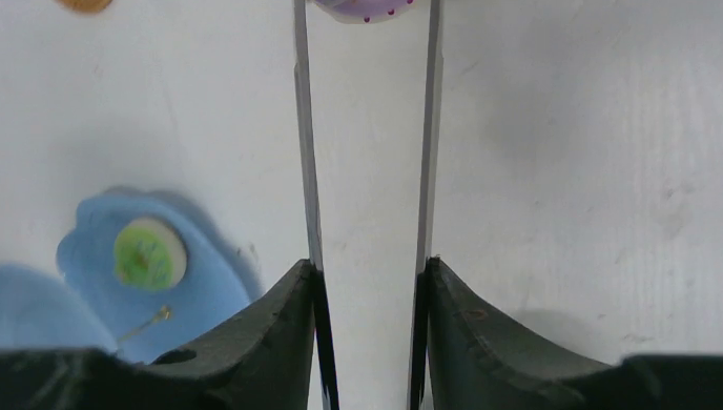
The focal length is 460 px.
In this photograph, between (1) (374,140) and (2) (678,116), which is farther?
(1) (374,140)

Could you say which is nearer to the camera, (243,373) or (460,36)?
(243,373)

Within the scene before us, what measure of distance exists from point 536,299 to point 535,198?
69 mm

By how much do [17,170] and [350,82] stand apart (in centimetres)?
42.9

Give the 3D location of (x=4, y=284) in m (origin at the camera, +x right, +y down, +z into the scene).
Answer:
(-0.276, 0.061, 0.355)

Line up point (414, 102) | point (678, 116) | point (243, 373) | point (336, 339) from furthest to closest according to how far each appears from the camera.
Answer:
point (336, 339)
point (414, 102)
point (678, 116)
point (243, 373)

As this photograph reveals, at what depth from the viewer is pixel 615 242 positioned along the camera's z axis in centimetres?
26.3

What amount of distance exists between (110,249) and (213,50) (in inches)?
9.28

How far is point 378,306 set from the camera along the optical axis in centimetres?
35.1

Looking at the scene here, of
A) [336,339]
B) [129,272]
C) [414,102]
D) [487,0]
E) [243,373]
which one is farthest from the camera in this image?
[129,272]

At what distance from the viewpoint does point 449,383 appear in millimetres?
95

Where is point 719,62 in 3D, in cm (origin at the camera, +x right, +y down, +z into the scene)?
(17.8, -7.1, 21.9)

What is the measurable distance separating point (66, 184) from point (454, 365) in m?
0.51

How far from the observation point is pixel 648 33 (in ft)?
0.75

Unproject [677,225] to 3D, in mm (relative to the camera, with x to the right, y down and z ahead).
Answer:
(177, 11, 246)

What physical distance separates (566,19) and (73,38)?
0.41 m

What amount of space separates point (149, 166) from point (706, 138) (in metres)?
0.42

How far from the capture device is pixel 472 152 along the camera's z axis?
285 mm

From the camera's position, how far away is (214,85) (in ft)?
1.18

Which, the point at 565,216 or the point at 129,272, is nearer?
the point at 565,216

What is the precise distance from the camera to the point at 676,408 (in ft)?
0.10

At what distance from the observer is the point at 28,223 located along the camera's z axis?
533mm

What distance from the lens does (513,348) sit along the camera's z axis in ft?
0.25
